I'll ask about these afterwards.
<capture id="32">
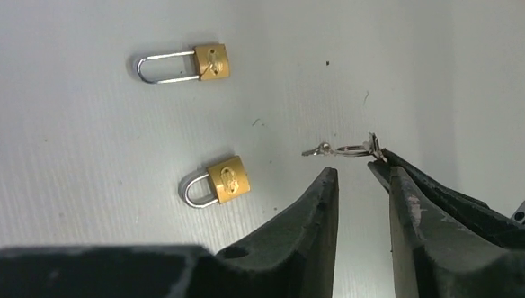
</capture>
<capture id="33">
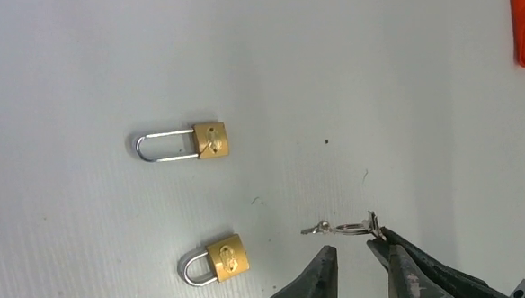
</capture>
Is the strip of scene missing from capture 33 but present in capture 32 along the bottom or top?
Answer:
Bottom
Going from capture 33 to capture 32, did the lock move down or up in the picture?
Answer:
Up
